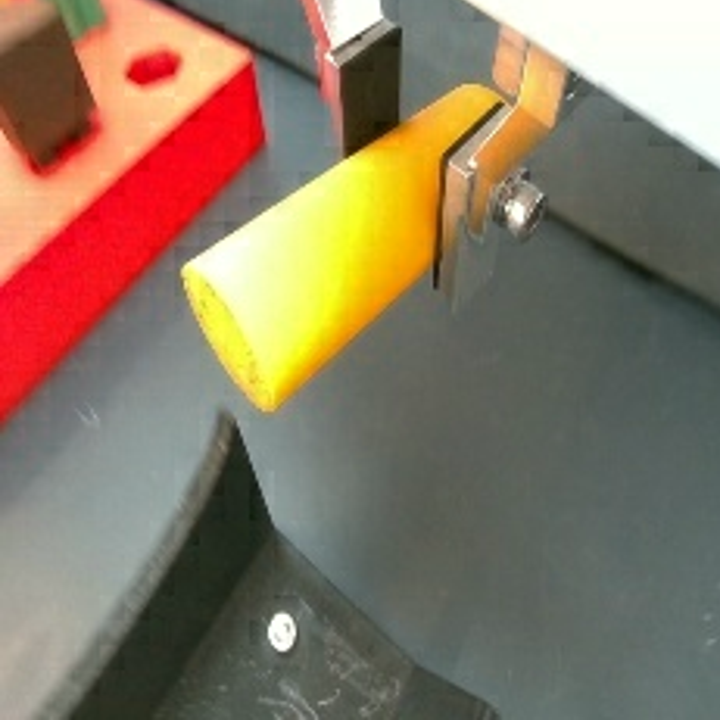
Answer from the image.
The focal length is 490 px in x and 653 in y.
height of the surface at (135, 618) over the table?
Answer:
About 6 cm.
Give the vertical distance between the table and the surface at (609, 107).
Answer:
About 5 cm.
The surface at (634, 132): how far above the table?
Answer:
About 4 cm.
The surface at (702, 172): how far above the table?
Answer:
About 4 cm.
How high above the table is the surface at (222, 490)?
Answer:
About 6 cm.
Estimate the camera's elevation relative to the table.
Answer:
About 21 cm.
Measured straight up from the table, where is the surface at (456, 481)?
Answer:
About 0 cm.
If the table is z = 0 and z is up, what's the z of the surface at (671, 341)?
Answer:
About 0 cm.
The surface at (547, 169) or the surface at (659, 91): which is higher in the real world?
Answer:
The surface at (659, 91).
